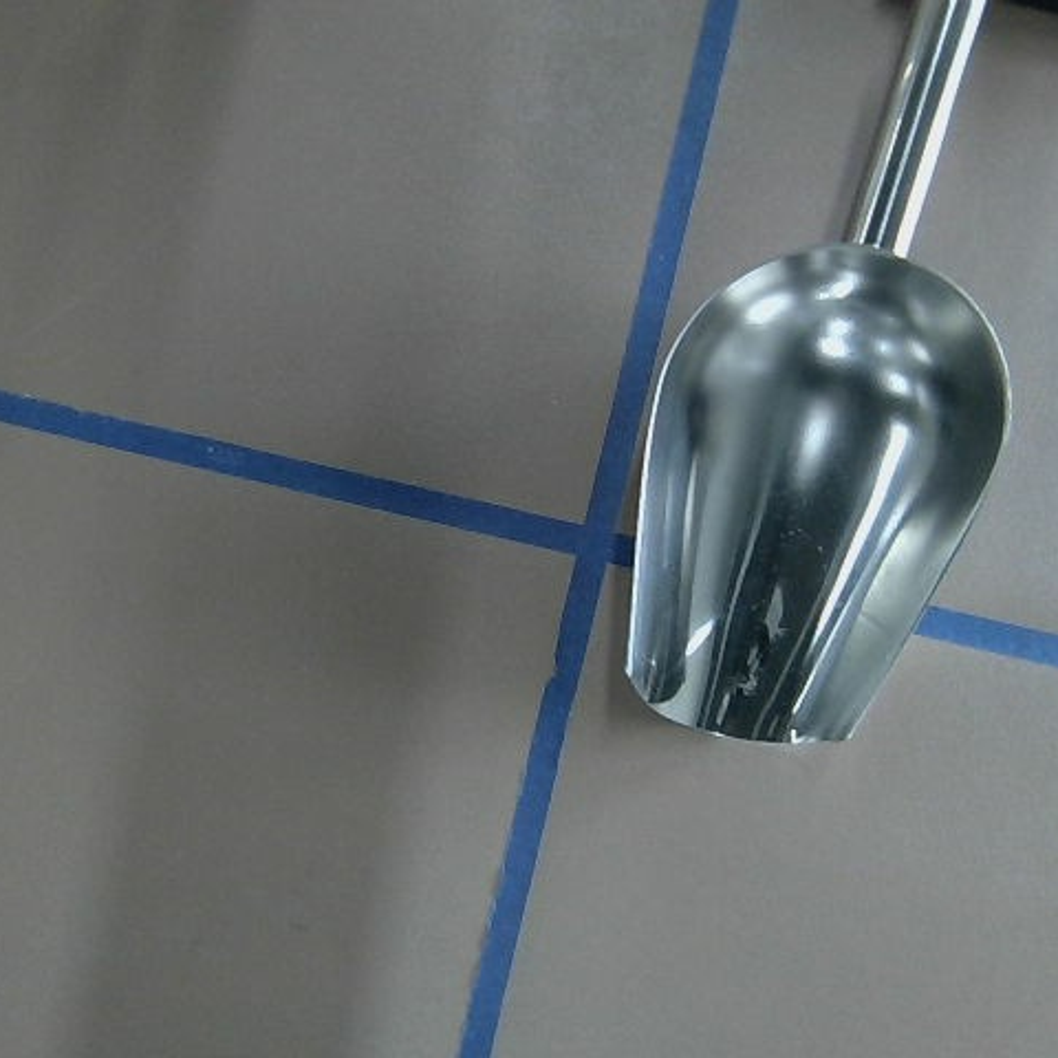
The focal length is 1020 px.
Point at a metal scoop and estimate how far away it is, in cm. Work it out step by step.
Position in the image: (829, 413)
Opposite edges: (709, 300), (999, 445)
Apparent size = √((999 - 709)² + (445 - 300)²) = 324 px
Real size ≈ 9.0 cm
Depth = focal length · real size / apparent size = 1020 · 9.0 / 324 = 28.3 cm
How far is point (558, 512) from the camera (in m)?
0.33
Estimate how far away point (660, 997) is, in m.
0.32
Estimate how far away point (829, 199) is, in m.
0.33
